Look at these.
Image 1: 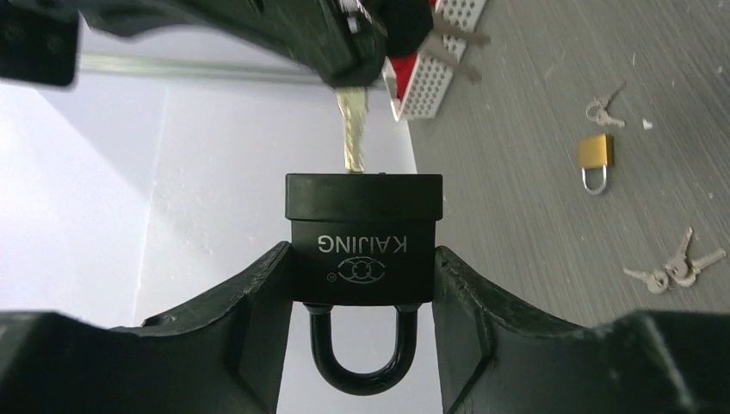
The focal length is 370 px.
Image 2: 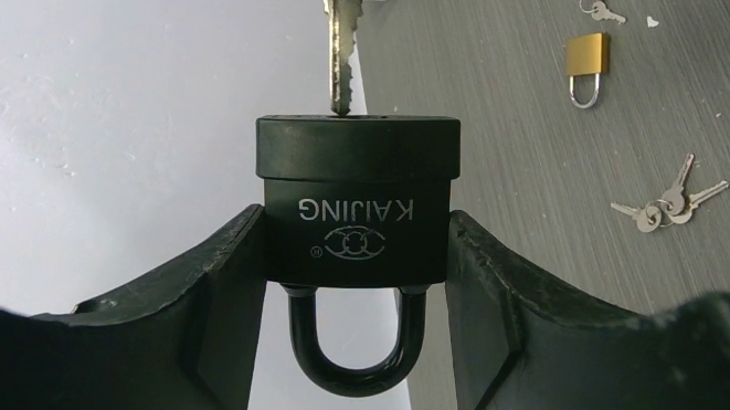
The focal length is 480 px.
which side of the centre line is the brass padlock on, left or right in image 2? right
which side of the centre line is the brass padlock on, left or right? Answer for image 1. right
